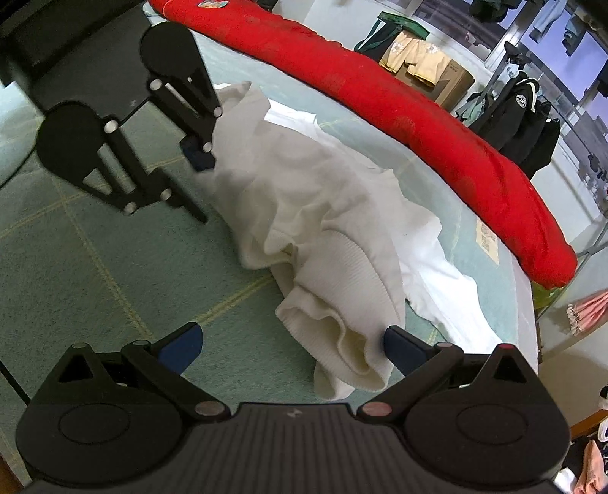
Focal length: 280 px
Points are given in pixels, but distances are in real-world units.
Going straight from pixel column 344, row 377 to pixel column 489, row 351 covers 299 millimeters.
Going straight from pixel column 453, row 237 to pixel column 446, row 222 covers 35 millimeters.
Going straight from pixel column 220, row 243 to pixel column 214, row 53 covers 608 millimeters.
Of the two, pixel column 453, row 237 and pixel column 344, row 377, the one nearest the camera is pixel column 344, row 377.
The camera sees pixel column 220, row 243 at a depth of 235 millimeters.
